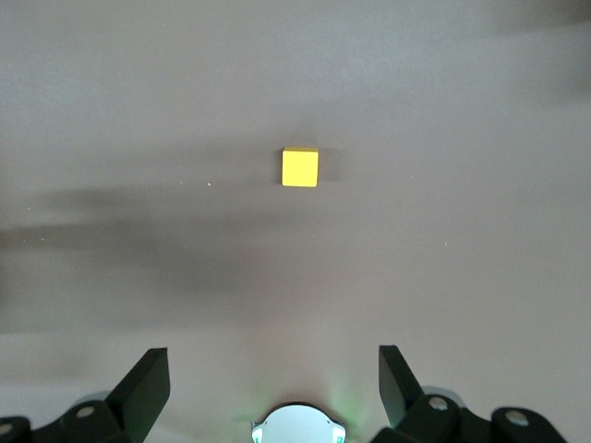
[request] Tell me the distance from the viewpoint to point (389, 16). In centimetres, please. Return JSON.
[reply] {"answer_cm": 47.2}
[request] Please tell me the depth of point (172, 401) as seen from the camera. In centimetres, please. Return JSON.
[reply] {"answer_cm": 72.6}
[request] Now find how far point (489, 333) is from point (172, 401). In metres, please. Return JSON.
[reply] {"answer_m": 0.630}
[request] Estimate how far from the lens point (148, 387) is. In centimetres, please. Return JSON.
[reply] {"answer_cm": 13.4}
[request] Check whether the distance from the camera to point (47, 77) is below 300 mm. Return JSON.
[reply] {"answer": false}
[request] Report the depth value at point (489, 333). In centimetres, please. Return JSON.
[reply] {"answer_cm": 63.5}
